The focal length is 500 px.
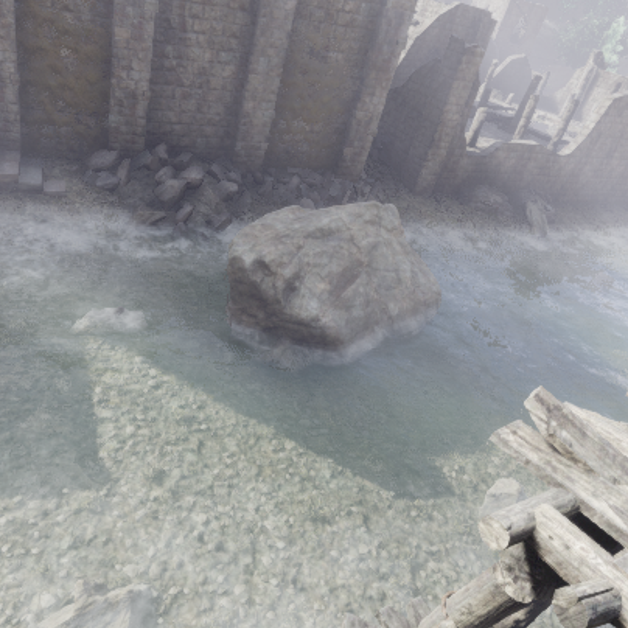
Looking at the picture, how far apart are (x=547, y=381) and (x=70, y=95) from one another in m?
19.1

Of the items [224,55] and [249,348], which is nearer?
[249,348]

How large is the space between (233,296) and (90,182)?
8.09 m

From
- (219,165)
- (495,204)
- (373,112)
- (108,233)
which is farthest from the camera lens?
(495,204)

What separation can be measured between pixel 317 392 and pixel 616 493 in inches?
345

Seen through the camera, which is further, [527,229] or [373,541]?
[527,229]

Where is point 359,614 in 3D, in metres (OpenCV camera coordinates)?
(0.75, 5.20, 9.19)

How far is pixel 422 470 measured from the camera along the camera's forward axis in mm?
12590

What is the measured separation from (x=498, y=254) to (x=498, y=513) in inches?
845

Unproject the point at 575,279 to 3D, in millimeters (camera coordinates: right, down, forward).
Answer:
(12590, -1811, 25269)

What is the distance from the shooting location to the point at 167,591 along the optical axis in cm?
855

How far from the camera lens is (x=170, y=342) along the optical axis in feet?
44.1

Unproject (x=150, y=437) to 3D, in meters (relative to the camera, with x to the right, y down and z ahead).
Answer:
(-3.64, 2.69, 10.91)

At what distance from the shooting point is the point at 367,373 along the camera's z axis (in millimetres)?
15015

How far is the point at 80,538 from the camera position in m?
8.78

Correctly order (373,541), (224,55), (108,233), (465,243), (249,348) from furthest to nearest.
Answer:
(465,243) → (224,55) → (108,233) → (249,348) → (373,541)

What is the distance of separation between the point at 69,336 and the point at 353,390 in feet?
25.4

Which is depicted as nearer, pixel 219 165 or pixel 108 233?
pixel 108 233

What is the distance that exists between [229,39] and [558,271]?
18.7 metres

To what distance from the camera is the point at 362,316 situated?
49.2ft

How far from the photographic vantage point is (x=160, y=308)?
14402 millimetres

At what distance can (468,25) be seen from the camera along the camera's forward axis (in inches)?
1284

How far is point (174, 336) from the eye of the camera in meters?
13.7
